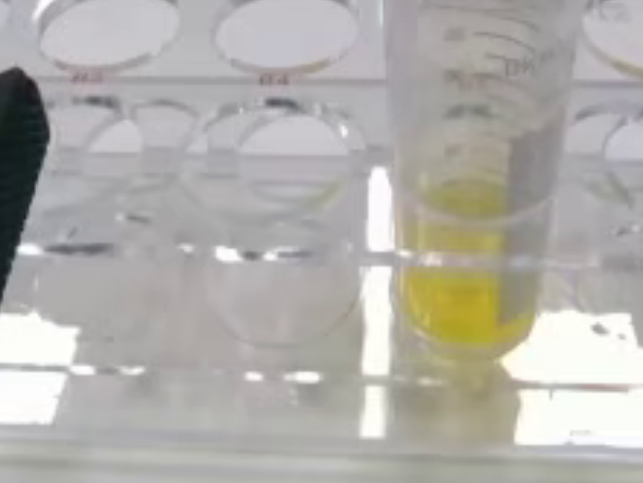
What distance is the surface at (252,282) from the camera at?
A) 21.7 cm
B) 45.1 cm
A) 21.7 cm
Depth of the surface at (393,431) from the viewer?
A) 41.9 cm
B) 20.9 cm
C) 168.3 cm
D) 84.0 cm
B) 20.9 cm
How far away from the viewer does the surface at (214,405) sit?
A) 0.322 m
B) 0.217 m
B) 0.217 m
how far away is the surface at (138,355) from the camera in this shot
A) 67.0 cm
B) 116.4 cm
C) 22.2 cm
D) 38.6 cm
C) 22.2 cm
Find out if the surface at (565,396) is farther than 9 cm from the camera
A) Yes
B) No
A) Yes
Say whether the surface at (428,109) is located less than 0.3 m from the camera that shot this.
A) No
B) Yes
B) Yes
